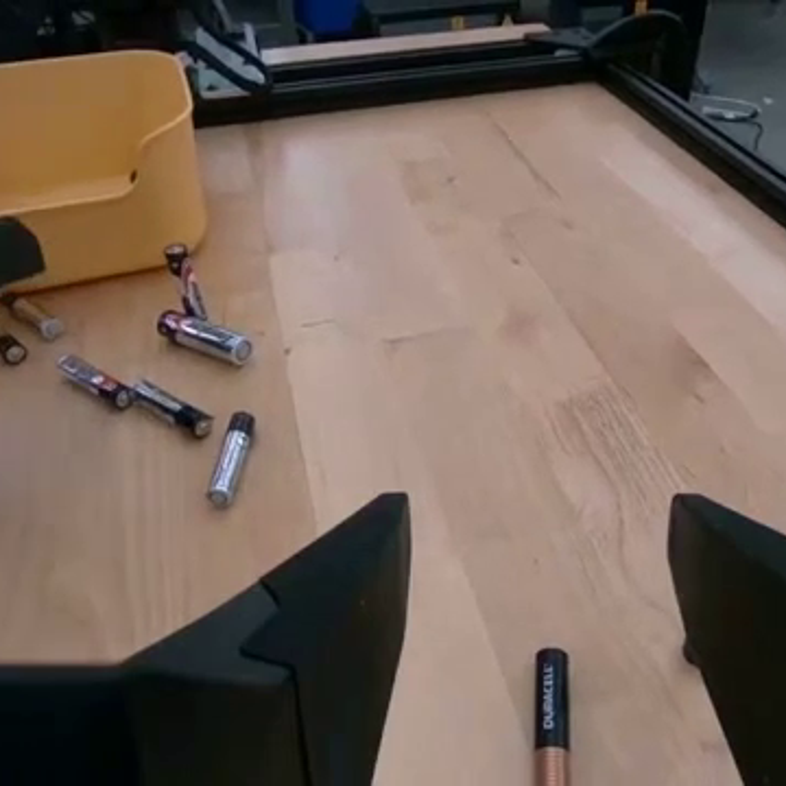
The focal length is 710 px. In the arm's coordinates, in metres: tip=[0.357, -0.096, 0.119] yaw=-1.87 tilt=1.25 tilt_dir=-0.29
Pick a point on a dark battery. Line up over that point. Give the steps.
Dark battery: at (549, 710)
Where the gripper would land: below the image
Gap right in the image ≈ 0.008 m
Gap up in the image ≈ 0.030 m
Image right, in the arm's axes = (cos(yaw), sin(yaw)) = (cos(-1.87), sin(-1.87)) = (-0.295, -0.956)
Image up, in the arm's axes = (-sin(yaw), cos(yaw)) = (0.956, -0.295)
Move = gap right * image right + gap up * image up = 0.008 * (-0.295, -0.956) + 0.030 * (0.956, -0.295) = (0.026, -0.016) m
Goal = tip + move = (0.357, -0.096) + (0.026, -0.016) = (0.383, -0.112) m
Distance to move = sqrt(0.026^2 + (-0.016)^2) = 0.031 m
Lined up to begin with (within 0.02 m)? 0.031 >= 0.02, so no
